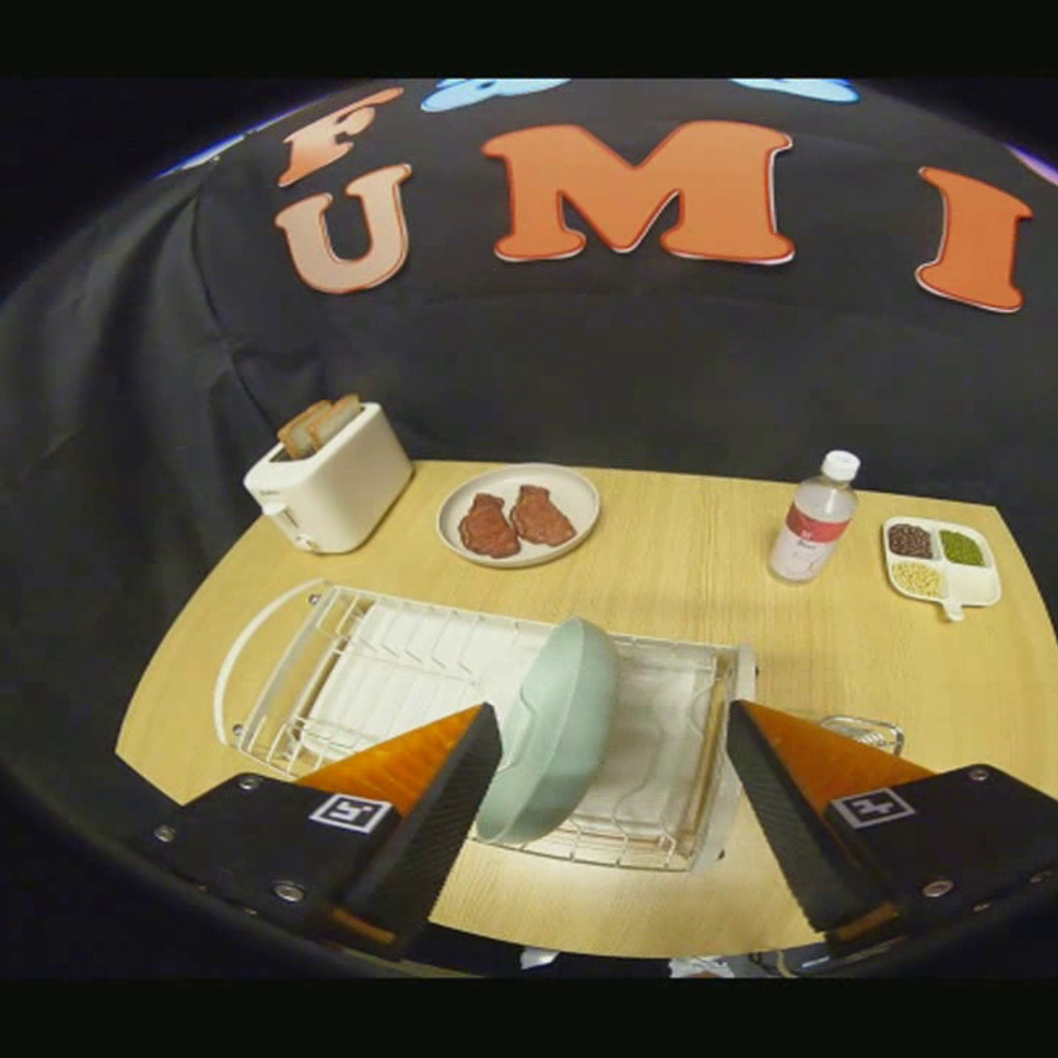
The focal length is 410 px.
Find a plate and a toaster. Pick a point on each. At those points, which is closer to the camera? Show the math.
Plate: pixel (569, 490), depth ≈ 54.0 cm
Toaster: pixel (328, 494), depth ≈ 43.7 cm
Compare the depths: 43.7 < 54.0
Answer: toaster
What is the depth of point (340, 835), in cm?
5.5
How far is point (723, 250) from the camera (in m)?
0.382
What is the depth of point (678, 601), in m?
0.425
